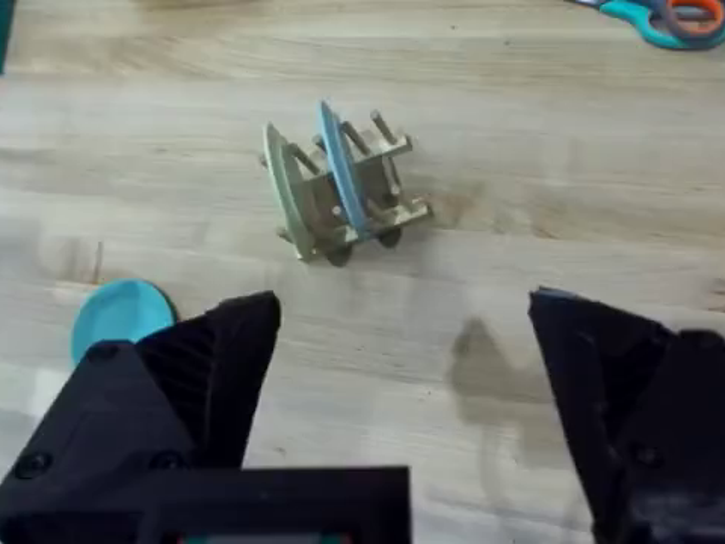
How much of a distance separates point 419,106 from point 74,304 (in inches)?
15.76

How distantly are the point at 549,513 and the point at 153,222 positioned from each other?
1.488 ft

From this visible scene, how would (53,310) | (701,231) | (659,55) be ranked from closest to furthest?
(701,231), (659,55), (53,310)

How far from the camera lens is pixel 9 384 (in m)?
0.594

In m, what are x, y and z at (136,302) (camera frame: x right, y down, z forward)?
(-0.220, 0.030, 0.559)

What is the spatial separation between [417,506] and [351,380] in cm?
11.7

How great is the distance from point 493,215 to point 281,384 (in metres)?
0.241

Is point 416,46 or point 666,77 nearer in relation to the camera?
point 666,77

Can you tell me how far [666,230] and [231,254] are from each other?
0.387m

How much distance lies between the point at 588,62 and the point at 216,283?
395 millimetres

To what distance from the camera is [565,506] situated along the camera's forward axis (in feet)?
1.376

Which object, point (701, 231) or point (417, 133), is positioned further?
point (417, 133)

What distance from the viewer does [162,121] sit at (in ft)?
1.943

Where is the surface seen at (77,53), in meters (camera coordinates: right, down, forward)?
(-0.319, -0.247, 0.642)

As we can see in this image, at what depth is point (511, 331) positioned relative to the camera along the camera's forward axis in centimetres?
45.2

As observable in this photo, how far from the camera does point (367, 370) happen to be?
1.585 ft

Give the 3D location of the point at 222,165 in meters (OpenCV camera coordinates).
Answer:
(-0.139, -0.107, 0.561)

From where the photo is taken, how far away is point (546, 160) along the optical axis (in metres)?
0.466

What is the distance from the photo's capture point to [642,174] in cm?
44.0

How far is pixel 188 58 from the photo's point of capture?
1.955ft

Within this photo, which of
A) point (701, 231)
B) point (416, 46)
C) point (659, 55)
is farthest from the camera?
point (416, 46)

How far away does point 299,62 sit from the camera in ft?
1.820

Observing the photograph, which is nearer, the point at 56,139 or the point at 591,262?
the point at 591,262
